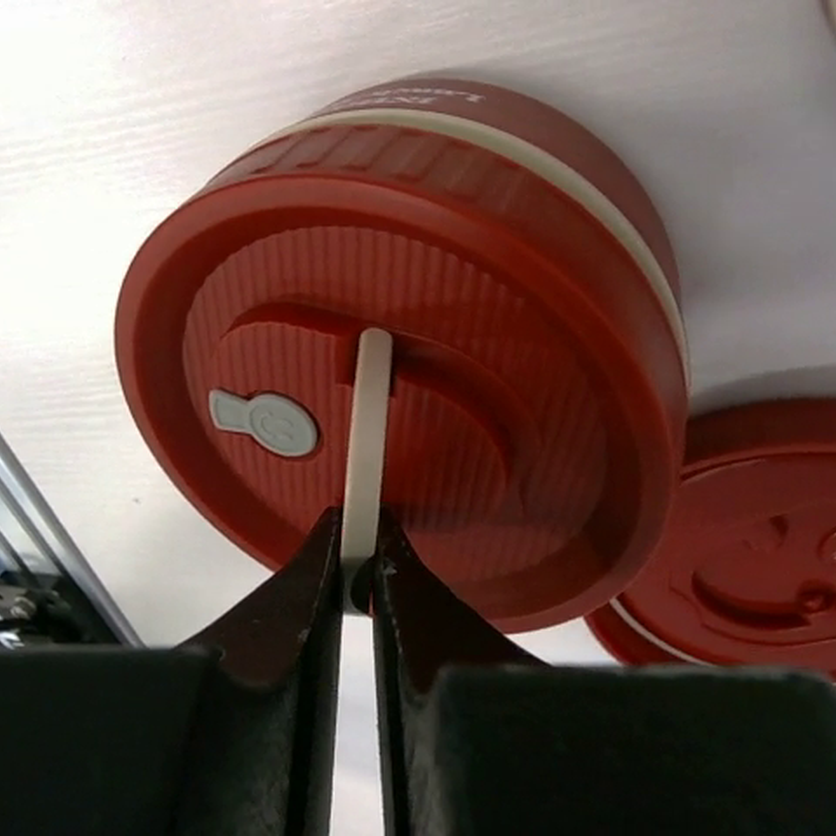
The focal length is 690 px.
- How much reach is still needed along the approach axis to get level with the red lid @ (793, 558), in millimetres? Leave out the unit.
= 13
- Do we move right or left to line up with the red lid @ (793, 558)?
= right
